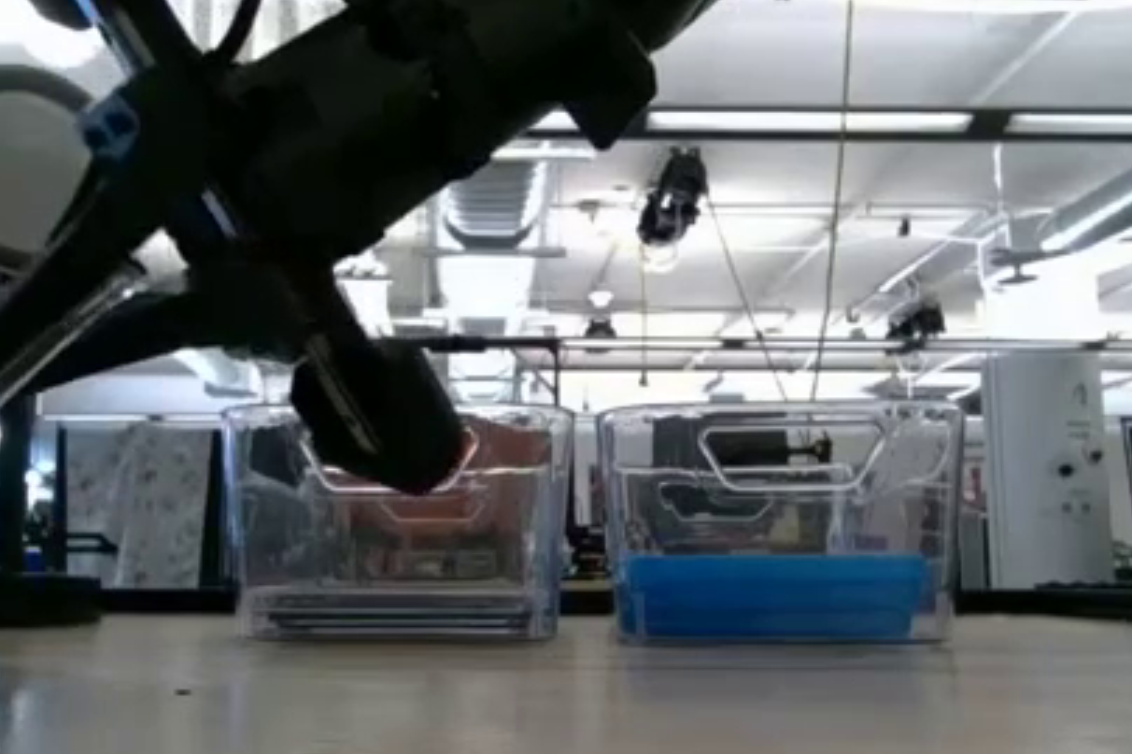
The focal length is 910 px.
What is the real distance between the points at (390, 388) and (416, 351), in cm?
1.5
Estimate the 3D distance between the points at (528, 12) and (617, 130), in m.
0.054
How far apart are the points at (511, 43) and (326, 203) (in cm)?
7.3
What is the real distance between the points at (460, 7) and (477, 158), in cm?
4.0
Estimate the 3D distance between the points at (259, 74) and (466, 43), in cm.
6.2
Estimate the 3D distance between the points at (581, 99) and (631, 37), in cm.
2.6
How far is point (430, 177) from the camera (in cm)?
26.0
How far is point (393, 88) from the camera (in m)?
0.239
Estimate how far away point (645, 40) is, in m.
0.290
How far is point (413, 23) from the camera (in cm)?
23.9
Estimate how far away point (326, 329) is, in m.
0.263
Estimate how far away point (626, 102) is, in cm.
28.6
